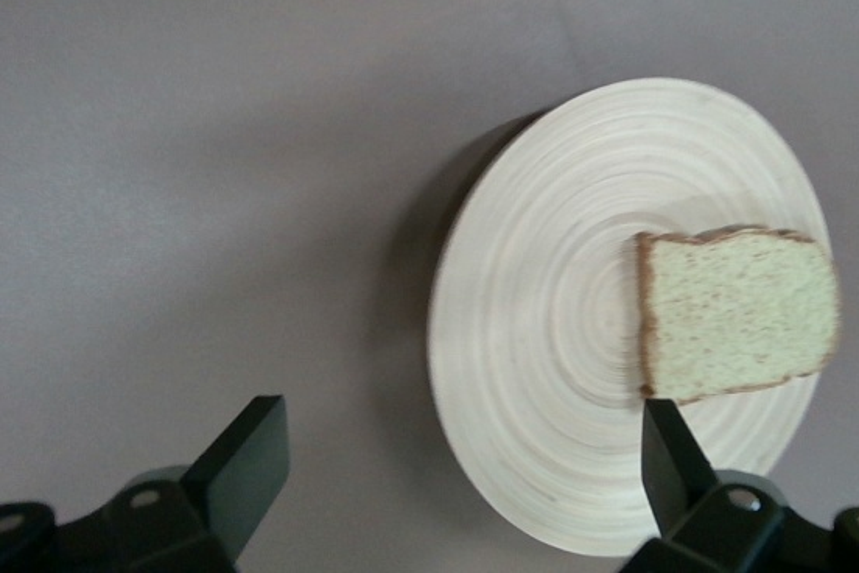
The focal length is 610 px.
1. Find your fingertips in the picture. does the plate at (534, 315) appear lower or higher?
In the picture, the plate at (534, 315) appears higher than the fingertips.
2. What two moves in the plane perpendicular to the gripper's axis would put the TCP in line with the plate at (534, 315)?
Move the gripper 2.9 centimetres right and 2.3 centimetres down.
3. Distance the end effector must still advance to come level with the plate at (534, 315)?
20.7 centimetres along the approach axis.
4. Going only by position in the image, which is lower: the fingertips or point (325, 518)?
In the image, point (325, 518) appears lower than the fingertips.
